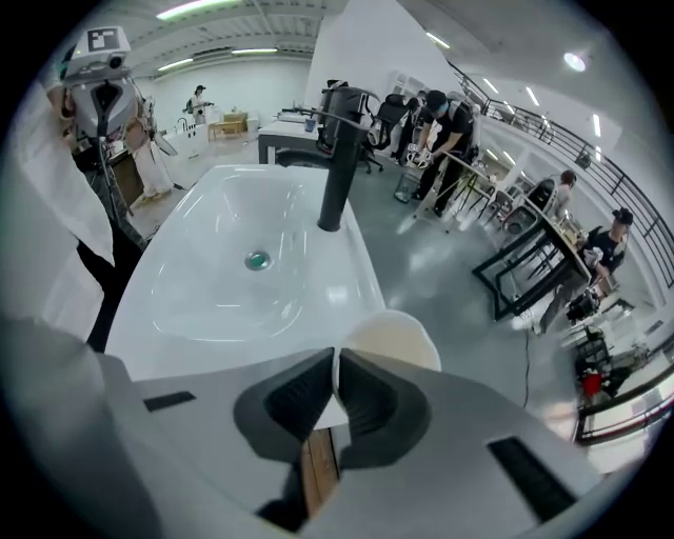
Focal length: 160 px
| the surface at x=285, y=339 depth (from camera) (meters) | 0.18 |
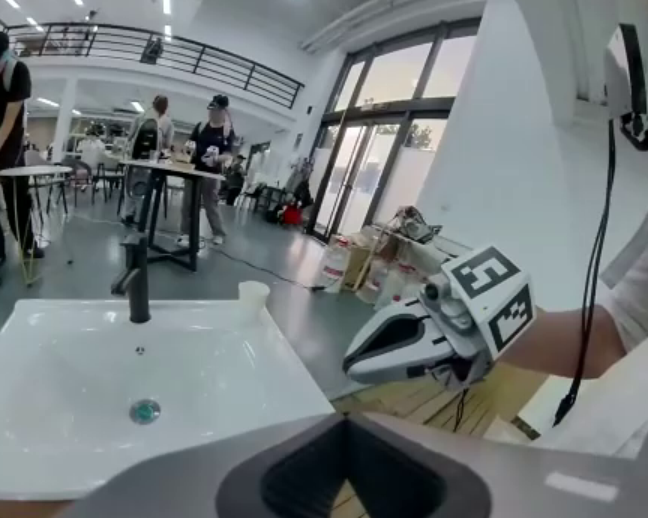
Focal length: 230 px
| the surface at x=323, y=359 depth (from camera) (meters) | 1.19 |
